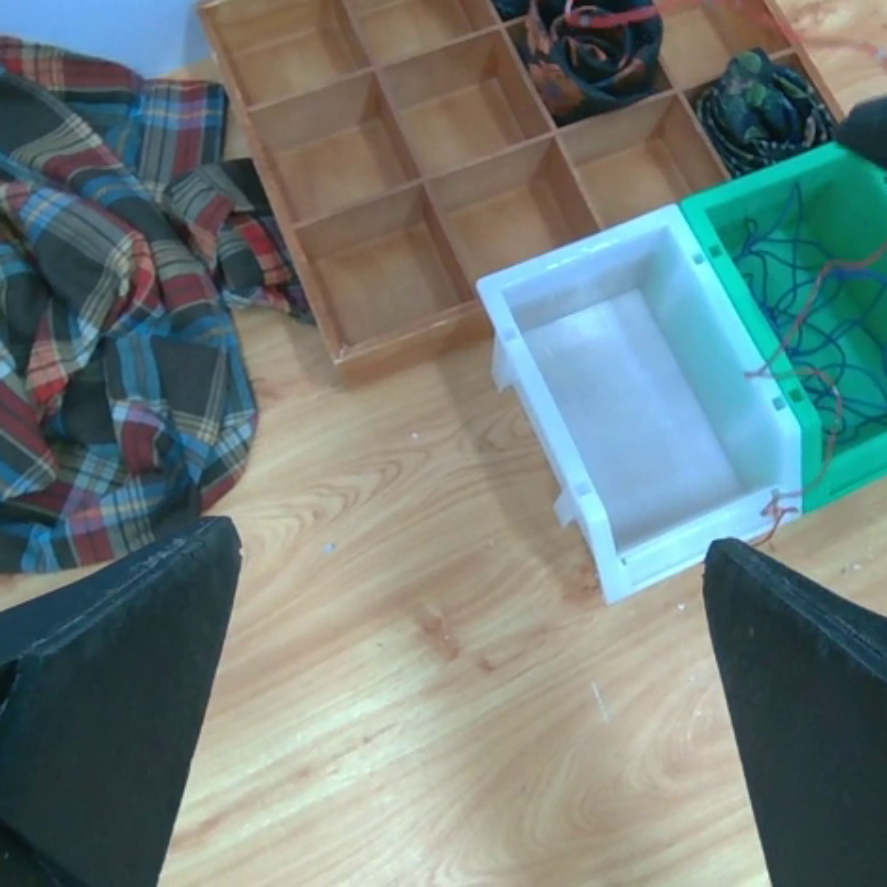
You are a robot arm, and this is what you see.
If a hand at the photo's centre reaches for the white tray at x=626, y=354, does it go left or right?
right
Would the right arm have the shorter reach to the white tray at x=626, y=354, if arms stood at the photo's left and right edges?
yes
